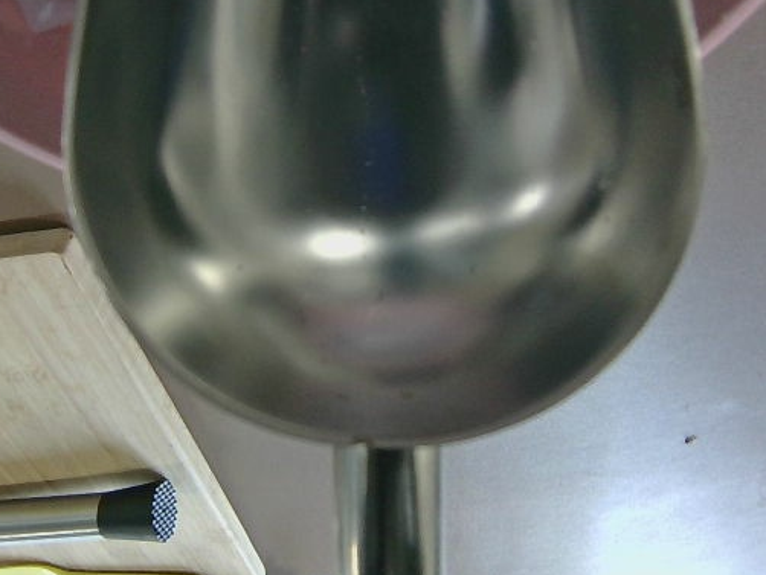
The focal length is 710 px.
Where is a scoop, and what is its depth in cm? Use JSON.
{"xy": [383, 131], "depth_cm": 12.6}
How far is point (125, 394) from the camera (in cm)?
34.4
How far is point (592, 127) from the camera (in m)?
0.13
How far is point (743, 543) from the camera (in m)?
0.47
